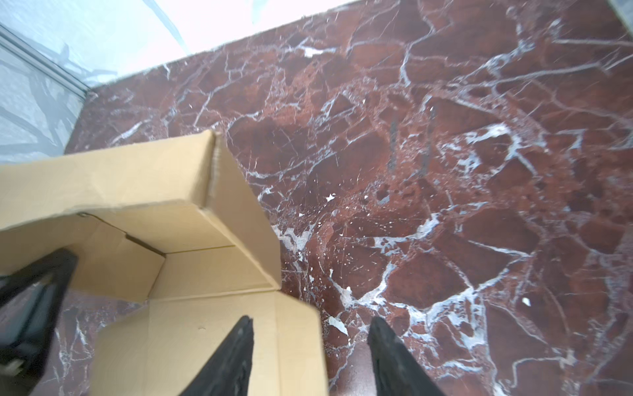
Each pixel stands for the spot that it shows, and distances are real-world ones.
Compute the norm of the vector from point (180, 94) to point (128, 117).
~0.152 m
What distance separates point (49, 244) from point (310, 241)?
~0.249 m
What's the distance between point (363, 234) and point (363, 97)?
~0.218 m
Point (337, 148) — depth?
~0.357 m
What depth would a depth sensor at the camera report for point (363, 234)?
~0.304 m
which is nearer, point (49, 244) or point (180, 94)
point (49, 244)
